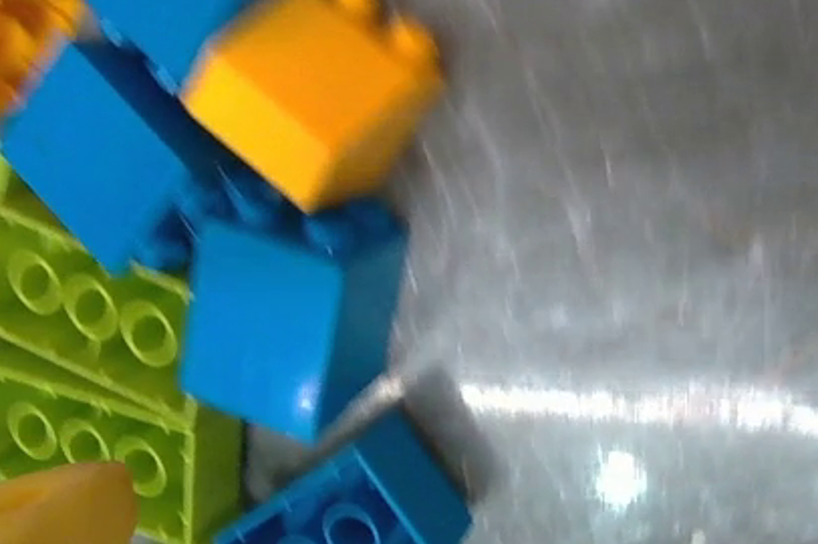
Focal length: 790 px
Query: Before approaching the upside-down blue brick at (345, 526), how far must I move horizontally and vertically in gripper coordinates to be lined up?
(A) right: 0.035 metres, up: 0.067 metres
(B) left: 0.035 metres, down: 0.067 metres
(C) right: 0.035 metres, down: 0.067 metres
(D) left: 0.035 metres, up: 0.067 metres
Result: B
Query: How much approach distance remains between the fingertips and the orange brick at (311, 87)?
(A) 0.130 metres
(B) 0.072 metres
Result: B
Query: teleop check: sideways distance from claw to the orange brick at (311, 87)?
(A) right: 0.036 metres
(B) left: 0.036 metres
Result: B
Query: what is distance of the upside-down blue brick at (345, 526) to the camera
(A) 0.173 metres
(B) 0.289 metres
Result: A
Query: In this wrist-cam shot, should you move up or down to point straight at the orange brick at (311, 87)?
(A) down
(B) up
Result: B
